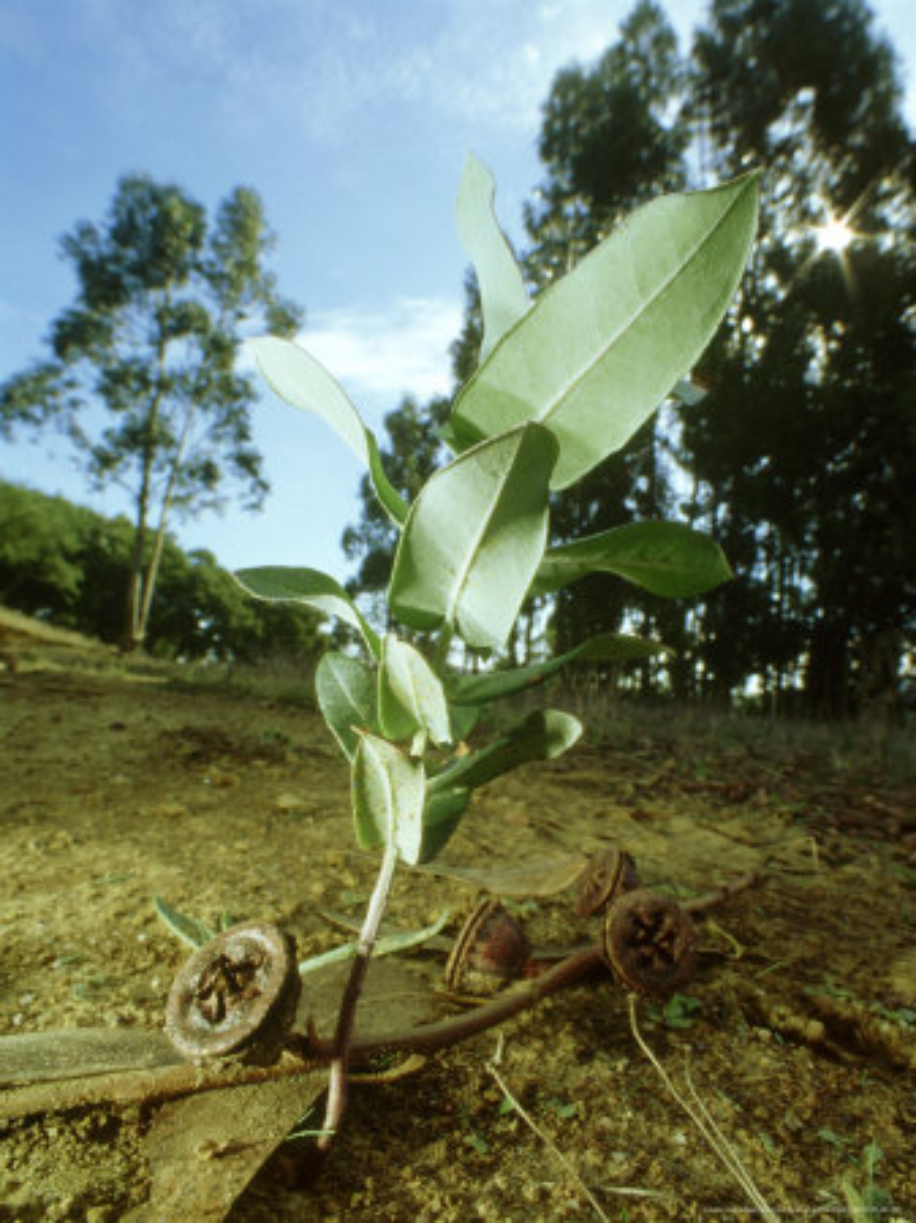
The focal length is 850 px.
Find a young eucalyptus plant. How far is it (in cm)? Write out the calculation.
Position in the image: (498, 517)
Endpoints: (327, 1129), (661, 199)
Apparent size = sqrt((661 - 327)**2 + (1129 - 199)**2) = 988 px
Physical size ~ 15.1 cm
Distance = focal length * physical size / apparent size = 850 * 15.1 / 988 = 13.0 cm
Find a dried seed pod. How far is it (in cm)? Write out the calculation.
Position in the image: (235, 996)
Endpoints: (186, 1055), (286, 936)
Apparent size = sqrt((286 - 186)**2 + (1055 - 936)**2) = 155 px
Physical size ~ 2.4 cm
Distance = focal length * physical size / apparent size = 850 * 2.4 / 155 = 13.2 cm
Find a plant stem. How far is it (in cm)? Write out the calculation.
Position in the image: (512, 998)
Endpoints: (305, 1053), (756, 879)
Apparent size = sqrt((756 - 305)**2 + (1053 - 879)**2) = 483 px
Physical size ~ 10.1 cm
Distance = focal length * physical size / apparent size = 850 * 10.1 / 483 = 17.8 cm
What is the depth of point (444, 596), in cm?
13.5
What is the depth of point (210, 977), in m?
0.137
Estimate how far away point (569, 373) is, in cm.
12.7
